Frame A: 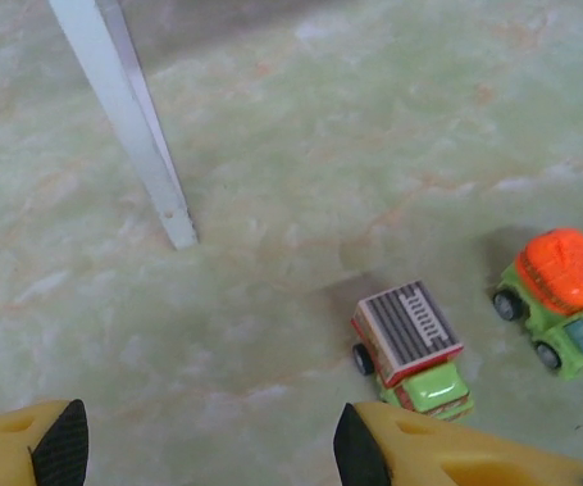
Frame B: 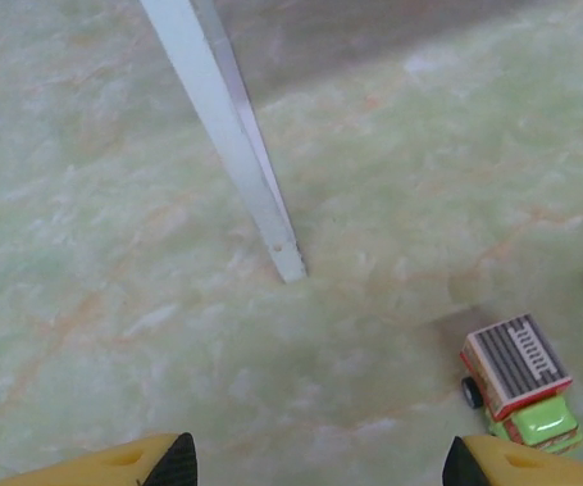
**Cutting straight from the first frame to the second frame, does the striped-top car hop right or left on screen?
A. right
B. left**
A

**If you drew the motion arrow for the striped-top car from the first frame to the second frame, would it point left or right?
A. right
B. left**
A

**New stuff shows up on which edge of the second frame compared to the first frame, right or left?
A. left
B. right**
A

